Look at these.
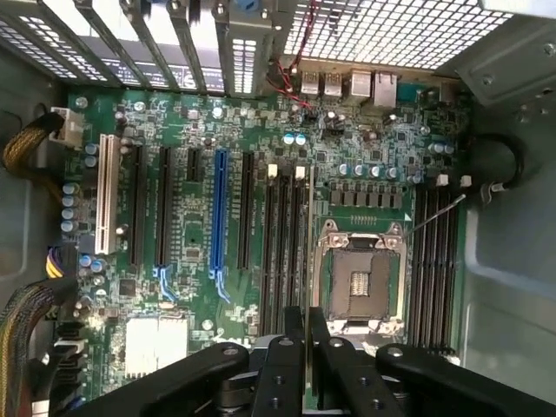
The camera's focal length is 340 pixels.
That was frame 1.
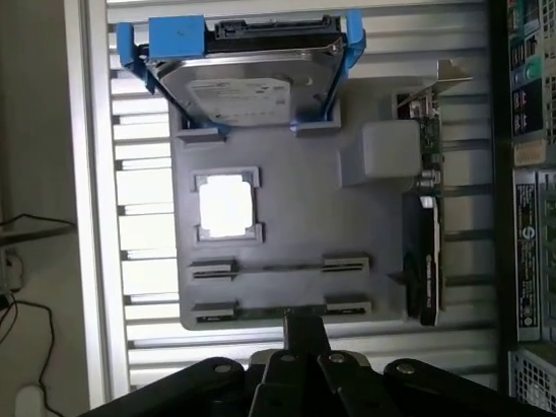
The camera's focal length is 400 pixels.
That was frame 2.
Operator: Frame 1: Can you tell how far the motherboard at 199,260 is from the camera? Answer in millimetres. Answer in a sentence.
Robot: The picture puts the motherboard at 199,260 at a depth of 266 millimetres.
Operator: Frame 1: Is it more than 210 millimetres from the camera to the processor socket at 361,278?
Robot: Yes.
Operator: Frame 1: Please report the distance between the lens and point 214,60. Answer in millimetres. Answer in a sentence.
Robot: The distance from the camera to point 214,60 is 204 millimetres.
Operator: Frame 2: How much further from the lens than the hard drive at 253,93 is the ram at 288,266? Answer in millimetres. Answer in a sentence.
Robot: The front-to-back separation from the hard drive at 253,93 back to the ram at 288,266 is 96 millimetres.
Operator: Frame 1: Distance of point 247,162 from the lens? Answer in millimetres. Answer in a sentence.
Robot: The depth of point 247,162 is 259 millimetres.
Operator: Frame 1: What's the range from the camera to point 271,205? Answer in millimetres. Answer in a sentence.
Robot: The camera is separated from point 271,205 by 266 millimetres.
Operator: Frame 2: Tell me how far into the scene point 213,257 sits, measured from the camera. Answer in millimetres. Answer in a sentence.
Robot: From the lens, point 213,257 is about 337 millimetres away.
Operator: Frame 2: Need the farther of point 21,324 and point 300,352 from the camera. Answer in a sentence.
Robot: Comparing point 21,324 with point 300,352, the object at greater depth is point 21,324.
